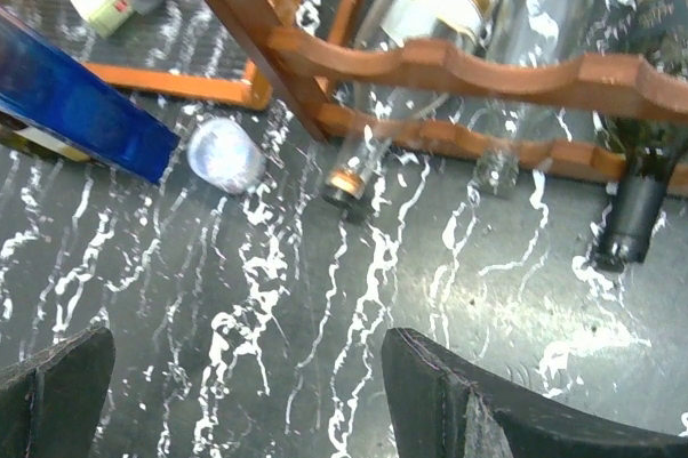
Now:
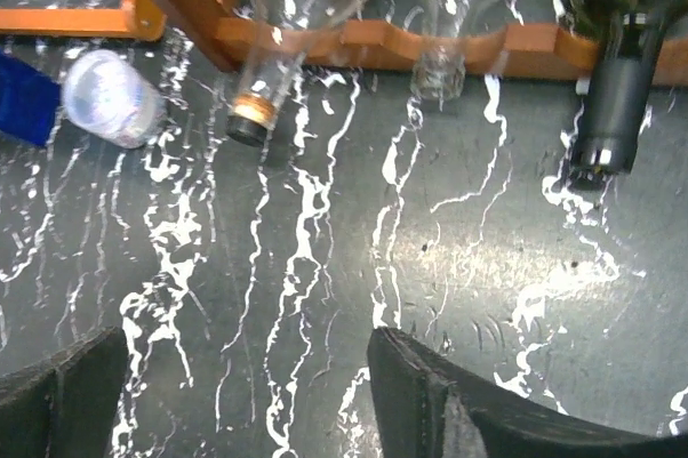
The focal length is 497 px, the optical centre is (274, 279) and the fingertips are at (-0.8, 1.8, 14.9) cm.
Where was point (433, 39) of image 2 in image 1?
[494, 140]
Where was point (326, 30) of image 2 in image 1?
[408, 122]
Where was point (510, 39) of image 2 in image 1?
[555, 151]
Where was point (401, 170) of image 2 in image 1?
[458, 238]
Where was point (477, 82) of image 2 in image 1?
[526, 175]
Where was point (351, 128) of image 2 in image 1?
[420, 199]
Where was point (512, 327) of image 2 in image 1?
[539, 374]
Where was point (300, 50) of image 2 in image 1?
[387, 136]
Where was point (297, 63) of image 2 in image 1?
[384, 146]
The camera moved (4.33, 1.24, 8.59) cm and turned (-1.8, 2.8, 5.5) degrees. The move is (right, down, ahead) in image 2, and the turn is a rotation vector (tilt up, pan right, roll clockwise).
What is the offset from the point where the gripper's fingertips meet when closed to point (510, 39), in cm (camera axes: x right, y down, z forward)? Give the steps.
Match in image 1: (555, 151)
Lens distortion: small
Corrected for the turn = (555, 151) rotated by (1.8, -2.8, -5.5) degrees = (512, 113)
Parallax in y = 113 - 39 = 74 px
Pixels from centre = 113 - 279 = -166 px
Depth = (focal length * move down - pixels from centre * move ahead) / parallax = (497 * 1.24 - (-166) * 8.59) / 74 = (616.28 - (-1425.94)) / 74 = 2042.22 / 74 = 27.6 cm
Right of the camera: about 13.3 cm
Down from the camera: about -13.5 cm
From the fingertips = (right, down, depth) - fingertips = (13.3, -13.5, 27.6) - (-0.8, 1.8, 14.9) = (14.1, -15.3, 12.7) cm
Between the fingers? no
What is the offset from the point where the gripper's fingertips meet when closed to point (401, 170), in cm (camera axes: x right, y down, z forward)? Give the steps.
Match in image 1: (458, 238)
Lens distortion: small
Corrected for the turn = (458, 238) rotated by (1.8, -2.8, -5.5) degrees = (426, 207)
Parallax in y = 207 - 170 = 37 px
Pixels from centre = 207 - 279 = -72 px
Depth = (focal length * move down - pixels from centre * move ahead) / parallax = (497 * 1.24 - (-72) * 8.59) / 37 = (616.28 - (-618.48)) / 37 = 1234.76 / 37 = 33.4 cm
Right of the camera = (x - centre x) * depth / focal length = (401 - 274) * 33.4 / 497 = 8.5 cm
Down from the camera = (y - centre y) * depth / focal length = (170 - 279) * 33.4 / 497 = -7.3 cm
From the fingertips = (right, down, depth) - fingertips = (8.5, -7.3, 33.4) - (-0.8, 1.8, 14.9) = (9.3, -9.1, 18.5) cm
Between the fingers? no
